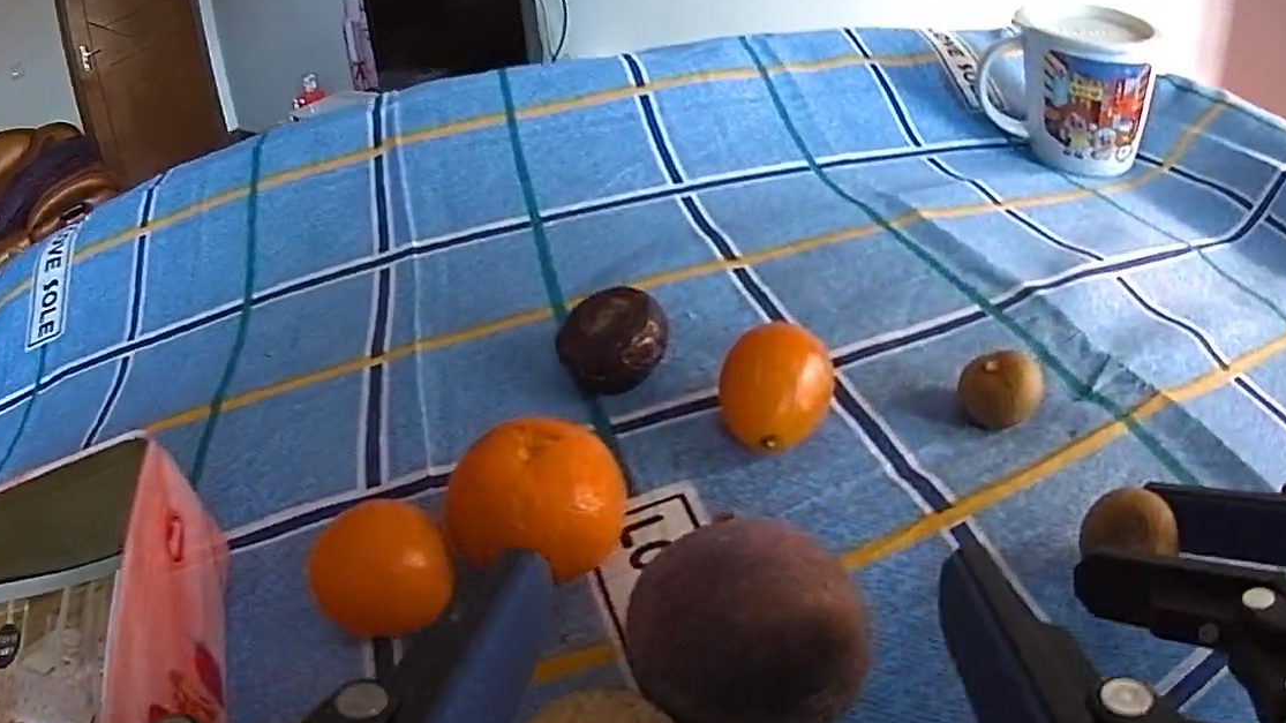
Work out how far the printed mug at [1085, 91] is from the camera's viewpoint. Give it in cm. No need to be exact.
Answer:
36
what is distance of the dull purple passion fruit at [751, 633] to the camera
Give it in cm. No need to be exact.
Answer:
12
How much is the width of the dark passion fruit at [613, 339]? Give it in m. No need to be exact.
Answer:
0.04
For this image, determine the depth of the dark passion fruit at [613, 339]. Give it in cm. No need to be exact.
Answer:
23
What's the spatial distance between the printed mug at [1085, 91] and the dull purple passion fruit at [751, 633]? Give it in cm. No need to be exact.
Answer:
38
